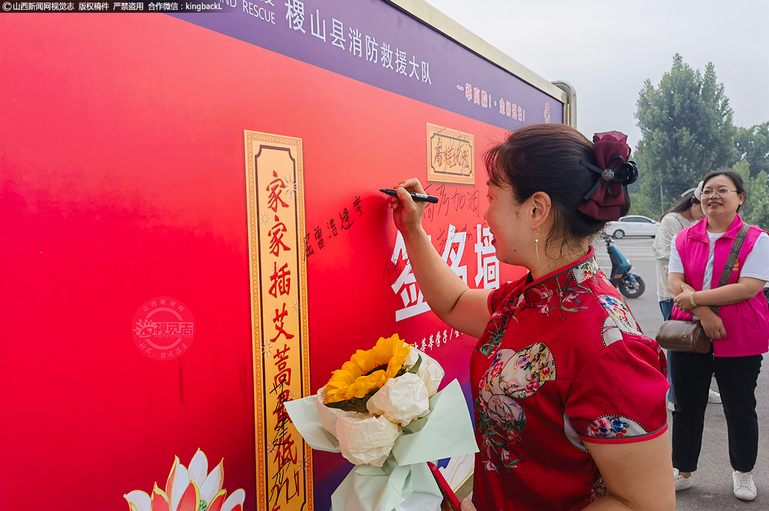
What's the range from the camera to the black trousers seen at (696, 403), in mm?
2296 mm
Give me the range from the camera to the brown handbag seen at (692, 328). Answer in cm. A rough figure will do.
225 cm
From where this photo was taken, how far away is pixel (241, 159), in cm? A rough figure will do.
107 cm
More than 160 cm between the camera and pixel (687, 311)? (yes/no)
yes
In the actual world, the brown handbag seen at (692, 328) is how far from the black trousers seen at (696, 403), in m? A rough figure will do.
0.34 m
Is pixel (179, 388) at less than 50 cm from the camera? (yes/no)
no
